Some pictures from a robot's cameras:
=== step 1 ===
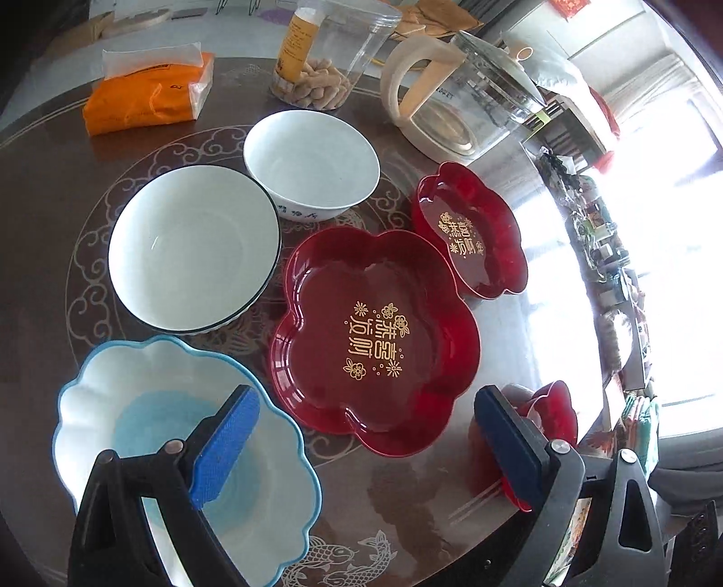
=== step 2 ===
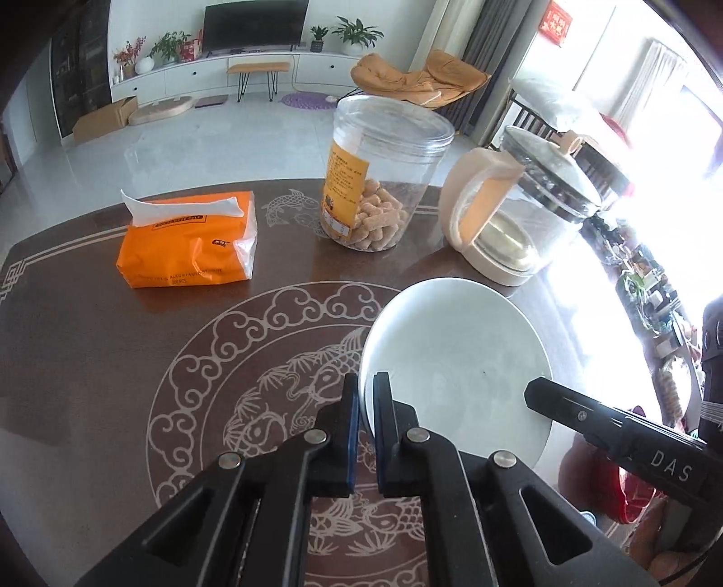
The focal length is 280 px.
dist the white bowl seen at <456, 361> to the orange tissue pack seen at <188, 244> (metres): 0.244
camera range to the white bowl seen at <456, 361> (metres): 0.161
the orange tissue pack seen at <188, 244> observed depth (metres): 0.214
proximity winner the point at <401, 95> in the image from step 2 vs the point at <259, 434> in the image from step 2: point at <259, 434> in the image from step 2
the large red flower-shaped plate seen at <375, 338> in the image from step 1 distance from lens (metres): 0.231
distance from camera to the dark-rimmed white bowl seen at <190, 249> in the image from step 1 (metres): 0.163
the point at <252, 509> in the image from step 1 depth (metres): 0.150
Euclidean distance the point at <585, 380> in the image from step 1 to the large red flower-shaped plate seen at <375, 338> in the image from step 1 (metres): 0.482
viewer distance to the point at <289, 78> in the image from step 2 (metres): 1.663
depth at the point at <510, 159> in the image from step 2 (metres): 0.231
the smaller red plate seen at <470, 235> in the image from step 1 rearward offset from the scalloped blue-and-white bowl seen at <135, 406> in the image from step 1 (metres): 0.190
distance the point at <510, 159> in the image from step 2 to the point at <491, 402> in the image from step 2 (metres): 0.240
